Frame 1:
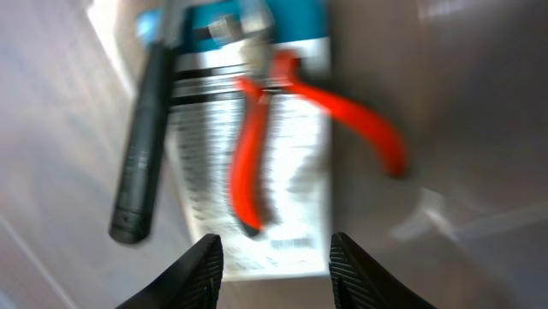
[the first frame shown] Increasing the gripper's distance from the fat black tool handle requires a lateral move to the right.
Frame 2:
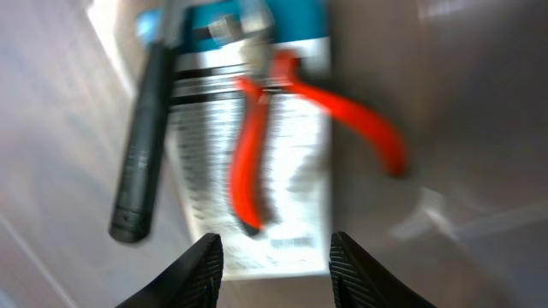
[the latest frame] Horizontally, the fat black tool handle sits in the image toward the left.
